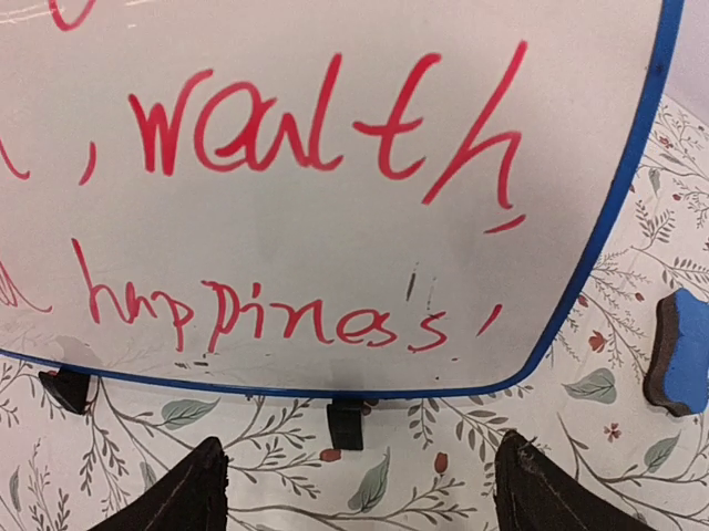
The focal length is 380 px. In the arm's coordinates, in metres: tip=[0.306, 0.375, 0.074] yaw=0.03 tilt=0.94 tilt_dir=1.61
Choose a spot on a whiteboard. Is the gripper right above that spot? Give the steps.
Whiteboard: at (314, 198)
Spot straight below the gripper: (362, 454)
Gap right in the image ≈ -0.008 m
Gap up in the image ≈ 0.053 m
Image right, in the arm's axes = (cos(yaw), sin(yaw)) = (cos(0.03), sin(0.03)) = (1.000, 0.030)
Image up, in the arm's axes = (-sin(yaw), cos(yaw)) = (-0.030, 1.000)
Move = gap right * image right + gap up * image up = -0.008 * (1.000, 0.030) + 0.053 * (-0.030, 1.000) = (-0.010, 0.053) m
Target = tip + move = (0.306, 0.375) + (-0.010, 0.053) = (0.296, 0.428) m
Distance to move = sqrt((-0.010)^2 + 0.053^2) = 0.054 m
Lined up (within 0.02 m)? 0.054 >= 0.02, so no
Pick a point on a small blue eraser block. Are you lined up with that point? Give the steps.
Small blue eraser block: at (676, 378)
Spot straight below the gripper: (362, 454)
Gap right in the image ≈ 0.164 m
Gap up in the image ≈ 0.013 m
Image right, in the arm's axes = (cos(yaw), sin(yaw)) = (cos(0.03), sin(0.03)) = (1.000, 0.030)
Image up, in the arm's axes = (-sin(yaw), cos(yaw)) = (-0.030, 1.000)
Move = gap right * image right + gap up * image up = 0.164 * (1.000, 0.030) + 0.013 * (-0.030, 1.000) = (0.164, 0.018) m
Target = tip + move = (0.306, 0.375) + (0.164, 0.018) = (0.470, 0.393) m
Distance to move = sqrt(0.164^2 + 0.018^2) = 0.165 m
Lined up (within 0.02 m)? 0.165 >= 0.02, so no
